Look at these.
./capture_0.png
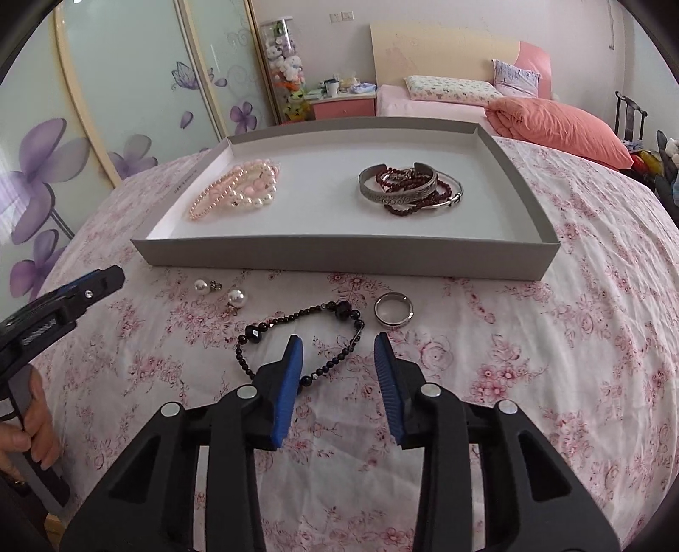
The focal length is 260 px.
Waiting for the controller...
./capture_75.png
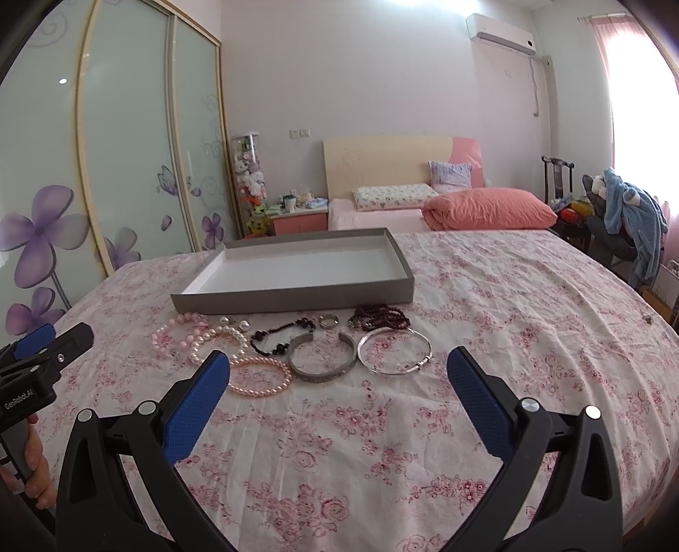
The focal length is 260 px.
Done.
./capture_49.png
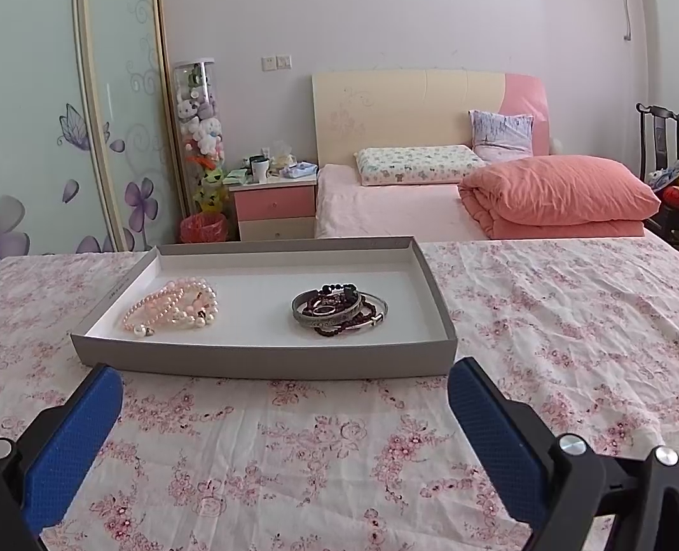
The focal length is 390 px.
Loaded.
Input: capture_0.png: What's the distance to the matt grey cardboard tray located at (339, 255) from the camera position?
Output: The matt grey cardboard tray located at (339, 255) has a depth from the camera of 15.1 cm.
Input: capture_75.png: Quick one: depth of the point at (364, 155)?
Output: From where the picture was taken, the point at (364, 155) is about 212.0 cm away.
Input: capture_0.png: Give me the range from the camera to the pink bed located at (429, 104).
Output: The pink bed located at (429, 104) appears at a camera distance of 125.0 cm.
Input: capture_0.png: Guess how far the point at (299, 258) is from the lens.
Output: Measured from the camera, the point at (299, 258) is 16.0 cm away.
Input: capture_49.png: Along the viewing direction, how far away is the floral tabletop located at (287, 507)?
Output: The camera is separated from the floral tabletop located at (287, 507) by 20.0 cm.
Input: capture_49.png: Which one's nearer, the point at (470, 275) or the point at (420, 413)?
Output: Comparing the point at (470, 275) and the point at (420, 413), the smaller distance from the camera belongs to the point at (420, 413).
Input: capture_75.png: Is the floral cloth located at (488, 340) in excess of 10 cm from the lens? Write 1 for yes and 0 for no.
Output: 1
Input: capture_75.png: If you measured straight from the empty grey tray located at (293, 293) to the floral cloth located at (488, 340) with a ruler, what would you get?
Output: A string stretched from the empty grey tray located at (293, 293) to the floral cloth located at (488, 340) would measure 22.5 cm.
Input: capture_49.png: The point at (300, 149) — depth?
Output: The image puts the point at (300, 149) at a depth of 228.5 cm.
